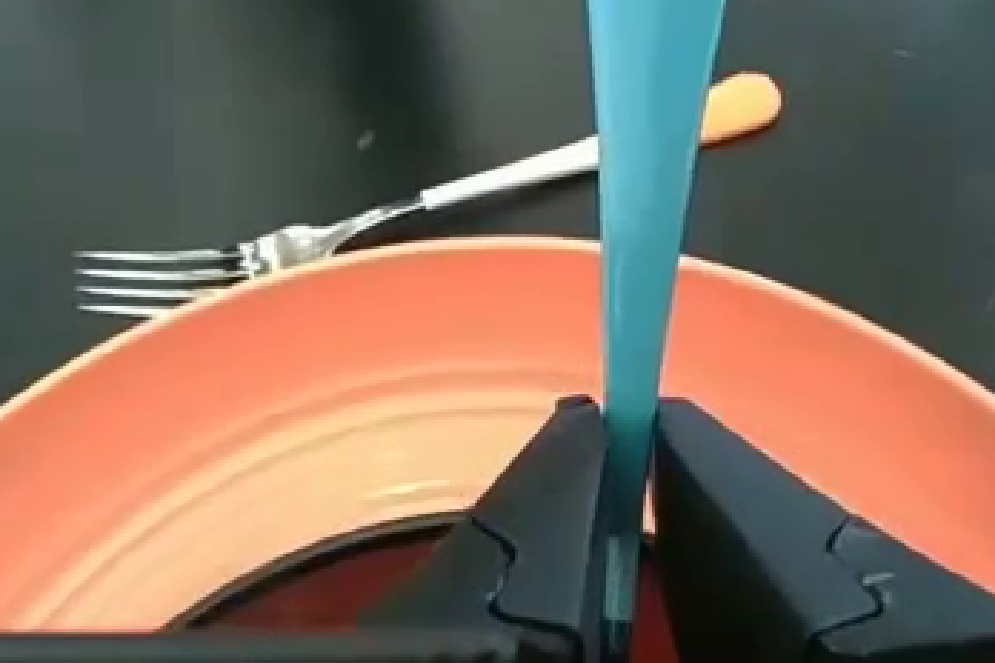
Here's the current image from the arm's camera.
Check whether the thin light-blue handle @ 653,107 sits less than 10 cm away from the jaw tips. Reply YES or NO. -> YES
